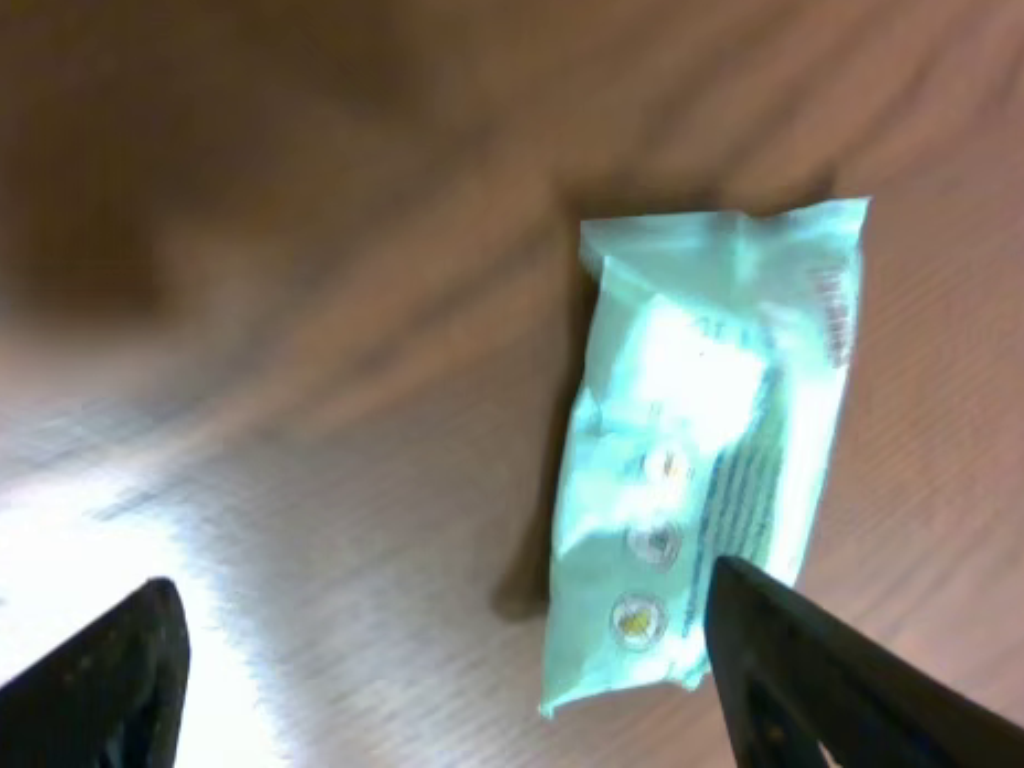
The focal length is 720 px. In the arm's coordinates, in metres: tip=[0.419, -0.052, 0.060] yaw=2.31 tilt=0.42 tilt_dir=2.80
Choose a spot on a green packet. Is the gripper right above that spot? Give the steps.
Green packet: at (702, 427)
Spot straight below the gripper: (309, 451)
Gap right in the image ≈ 0.087 m
Gap up in the image ≈ 0.003 m
Image right, in the arm's axes = (cos(yaw), sin(yaw)) = (cos(2.31), sin(2.31)) = (-0.674, 0.739)
Image up, in the arm's axes = (-sin(yaw), cos(yaw)) = (-0.739, -0.674)
Move = gap right × image right + gap up × image up = 0.087 × (-0.674, 0.739) + 0.003 × (-0.739, -0.674) = (-0.061, 0.062) m
Goal = tip + move = (0.419, -0.052) + (-0.061, 0.062) = (0.358, 0.010) m
Length of the move = √((-0.061)² + 0.062²) = 0.087 m
Lined up (within 0.02 m)? 0.087 ≥ 0.02, so no
